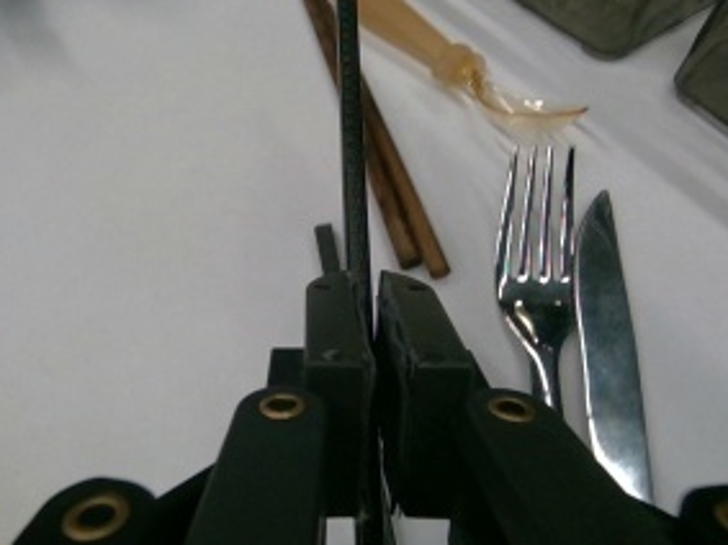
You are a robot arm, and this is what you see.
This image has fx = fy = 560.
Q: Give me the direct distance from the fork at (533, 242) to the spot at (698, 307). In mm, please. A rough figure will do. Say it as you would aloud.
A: Forty-nine millimetres
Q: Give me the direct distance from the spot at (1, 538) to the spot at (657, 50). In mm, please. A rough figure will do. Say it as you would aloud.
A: Two hundred eighty-two millimetres
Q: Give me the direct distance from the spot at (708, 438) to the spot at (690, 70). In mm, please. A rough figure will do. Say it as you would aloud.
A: One hundred twenty-seven millimetres
